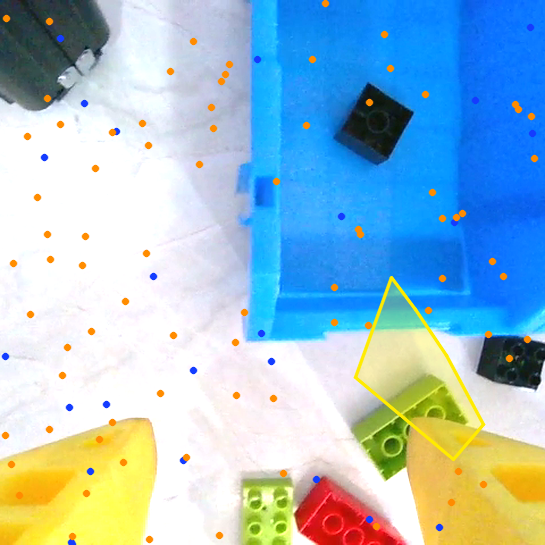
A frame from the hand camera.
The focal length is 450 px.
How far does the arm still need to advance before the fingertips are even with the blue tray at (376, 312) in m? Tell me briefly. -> Roughly 0.129m ahead of the tips.
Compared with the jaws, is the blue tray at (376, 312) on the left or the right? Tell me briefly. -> Should be right.
